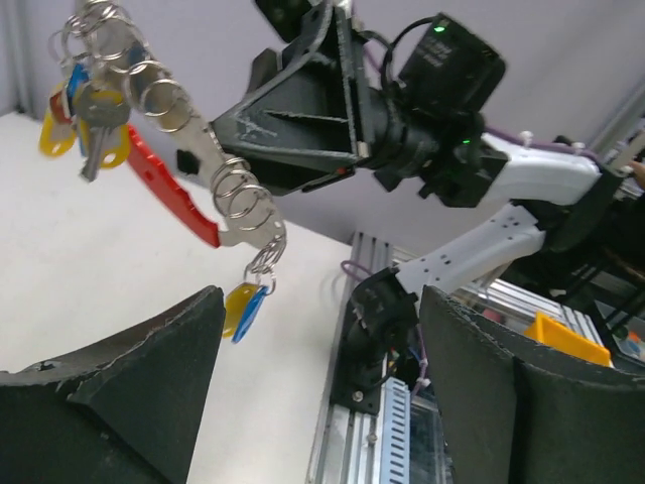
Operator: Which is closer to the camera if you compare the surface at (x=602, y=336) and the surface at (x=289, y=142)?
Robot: the surface at (x=289, y=142)
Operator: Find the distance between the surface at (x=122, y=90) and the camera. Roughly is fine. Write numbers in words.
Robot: one hundred seventy-six millimetres
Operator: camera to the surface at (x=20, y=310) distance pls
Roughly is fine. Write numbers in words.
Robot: four hundred seventy-one millimetres
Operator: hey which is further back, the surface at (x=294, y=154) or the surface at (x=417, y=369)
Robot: the surface at (x=417, y=369)
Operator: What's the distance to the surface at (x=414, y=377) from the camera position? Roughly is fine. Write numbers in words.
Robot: six hundred five millimetres
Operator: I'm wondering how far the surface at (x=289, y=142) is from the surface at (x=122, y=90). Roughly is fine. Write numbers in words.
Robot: eighty-one millimetres
